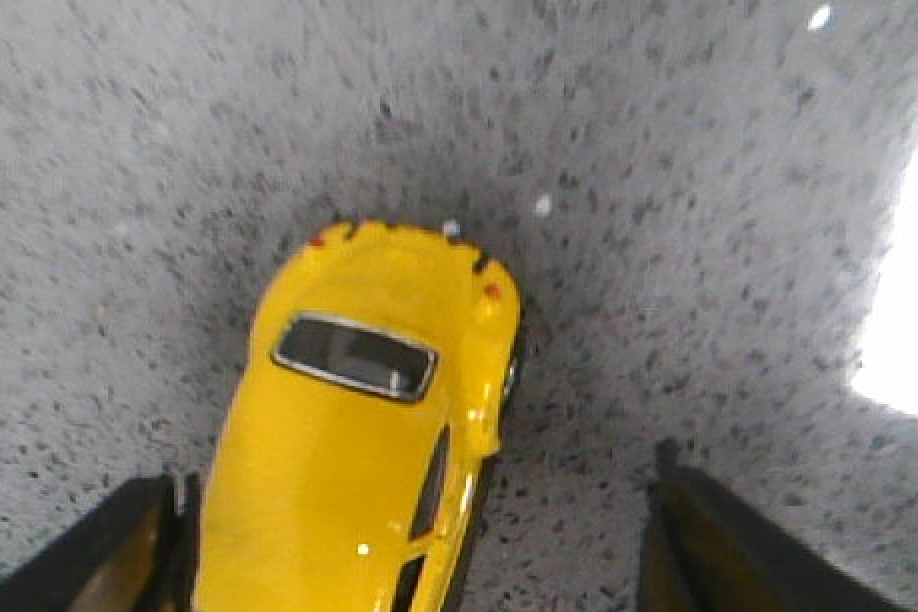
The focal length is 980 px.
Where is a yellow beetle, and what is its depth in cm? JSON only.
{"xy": [359, 437], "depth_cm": 15.3}
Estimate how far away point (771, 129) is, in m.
0.166
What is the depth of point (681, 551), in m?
0.105
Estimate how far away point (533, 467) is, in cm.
18.3
